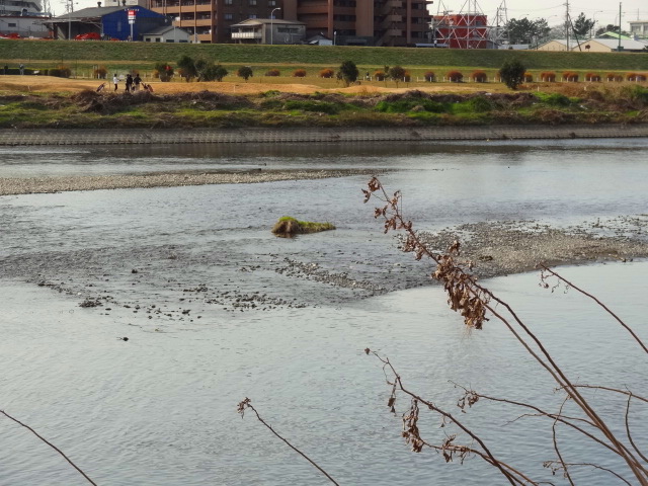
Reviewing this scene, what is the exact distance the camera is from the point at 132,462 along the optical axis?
13.1 m

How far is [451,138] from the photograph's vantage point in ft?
250

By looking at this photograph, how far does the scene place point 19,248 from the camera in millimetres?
27641

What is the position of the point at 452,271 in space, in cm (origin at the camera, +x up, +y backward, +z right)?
(-13, -426, 57)

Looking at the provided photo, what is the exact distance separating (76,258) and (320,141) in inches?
1889

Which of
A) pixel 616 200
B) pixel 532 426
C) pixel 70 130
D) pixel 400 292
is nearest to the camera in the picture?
pixel 532 426

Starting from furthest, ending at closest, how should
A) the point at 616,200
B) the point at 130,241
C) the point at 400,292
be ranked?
the point at 616,200 → the point at 130,241 → the point at 400,292

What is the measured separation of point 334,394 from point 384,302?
614cm

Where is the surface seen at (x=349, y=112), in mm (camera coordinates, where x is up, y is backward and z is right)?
(10488, -77688, 2081)

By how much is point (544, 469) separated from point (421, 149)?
55473 mm

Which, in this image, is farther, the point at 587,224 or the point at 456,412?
the point at 587,224

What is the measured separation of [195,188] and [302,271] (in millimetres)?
19065

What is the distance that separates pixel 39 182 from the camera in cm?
4331

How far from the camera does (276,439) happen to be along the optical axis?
1400cm

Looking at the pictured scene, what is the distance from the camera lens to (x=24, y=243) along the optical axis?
28422 mm

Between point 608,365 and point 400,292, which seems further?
point 400,292

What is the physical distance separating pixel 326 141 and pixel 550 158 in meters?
19.7

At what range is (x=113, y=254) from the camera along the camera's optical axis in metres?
26.8

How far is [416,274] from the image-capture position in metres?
24.6

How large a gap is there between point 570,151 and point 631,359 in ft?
163

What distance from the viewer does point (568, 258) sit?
1034 inches

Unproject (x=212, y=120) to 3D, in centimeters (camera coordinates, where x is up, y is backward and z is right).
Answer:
(929, -7338, -852)
